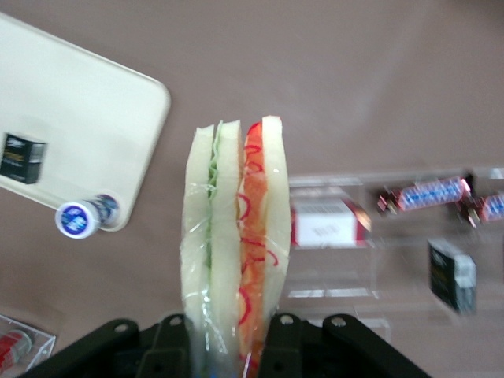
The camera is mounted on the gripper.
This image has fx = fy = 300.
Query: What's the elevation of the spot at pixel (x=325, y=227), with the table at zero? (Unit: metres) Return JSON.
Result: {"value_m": 0.110}
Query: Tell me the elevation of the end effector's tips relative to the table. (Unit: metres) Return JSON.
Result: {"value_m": 0.349}
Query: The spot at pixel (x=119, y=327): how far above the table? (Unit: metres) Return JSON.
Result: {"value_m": 0.405}
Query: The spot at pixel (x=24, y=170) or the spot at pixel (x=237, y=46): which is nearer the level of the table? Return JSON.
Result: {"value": "spot at pixel (x=237, y=46)"}
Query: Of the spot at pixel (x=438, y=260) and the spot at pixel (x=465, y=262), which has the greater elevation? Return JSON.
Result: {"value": "spot at pixel (x=465, y=262)"}
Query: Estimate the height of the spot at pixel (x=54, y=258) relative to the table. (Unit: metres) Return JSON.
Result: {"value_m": 0.000}
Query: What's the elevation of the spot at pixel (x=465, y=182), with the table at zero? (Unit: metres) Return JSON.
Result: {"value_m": 0.048}
